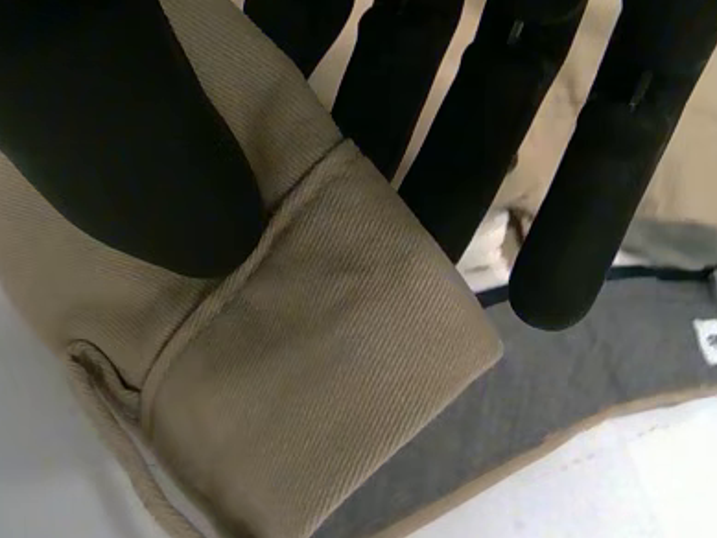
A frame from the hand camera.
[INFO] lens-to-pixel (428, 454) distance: 18 centimeters
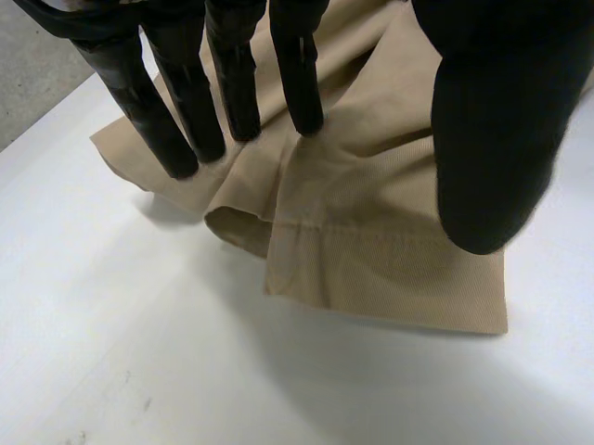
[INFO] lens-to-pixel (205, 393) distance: 17 centimeters
